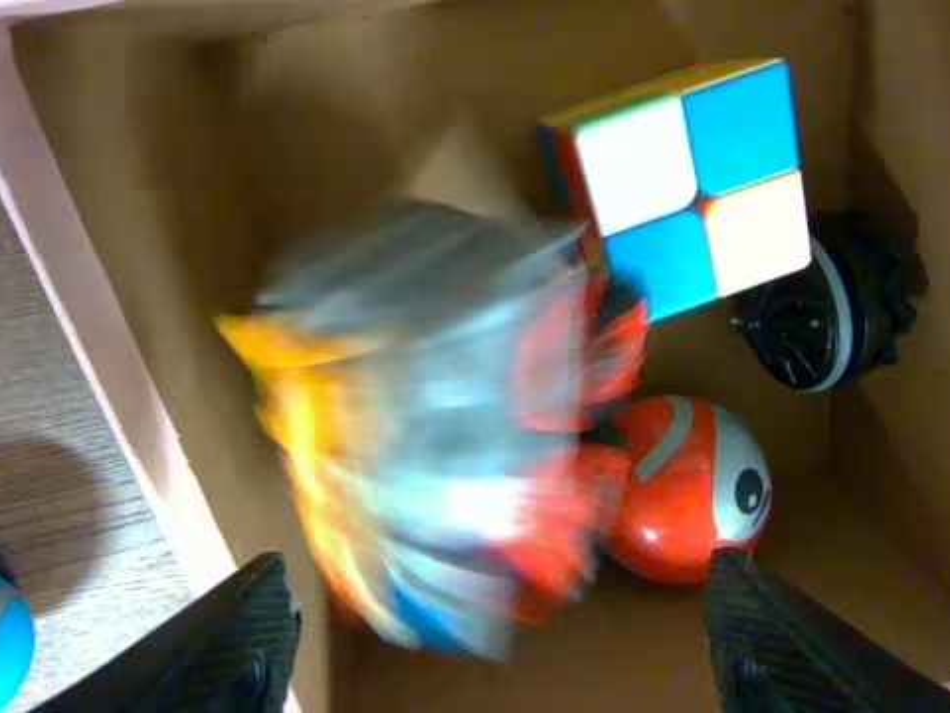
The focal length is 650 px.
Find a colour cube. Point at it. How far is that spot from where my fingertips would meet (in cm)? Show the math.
Where the fingertips would meet: pixel (499, 586), depth: about 9.5 cm
Colour cube: pixel (673, 155), depth: about 14.5 cm
Forward = object depth - fingertip depth = 14.5 - 9.5 = 5.0 cm
Right of the fingertips: about 3.9 cm
Down from the fingertips: about -8.0 cm
Total distance = sqrt(forward^2 + right^2 + down^2) = sqrt(5.0^2 + 3.9^2 + (-8.0)^2) = 10.2 cm
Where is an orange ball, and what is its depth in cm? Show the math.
Location: (695, 504)
Edge pixels: (687, 584), (696, 398)
Size in the image = sqrt((696 - 687)^2 + (584 - 398)^2) = 186 px
Physical size: about 5.6 cm
Depth = focal length * physical size / size in the image = 650 * 5.6 / 186 = 19.6 cm
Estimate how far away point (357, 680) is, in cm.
19.6
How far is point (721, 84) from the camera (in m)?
0.141
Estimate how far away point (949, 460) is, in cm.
17.5
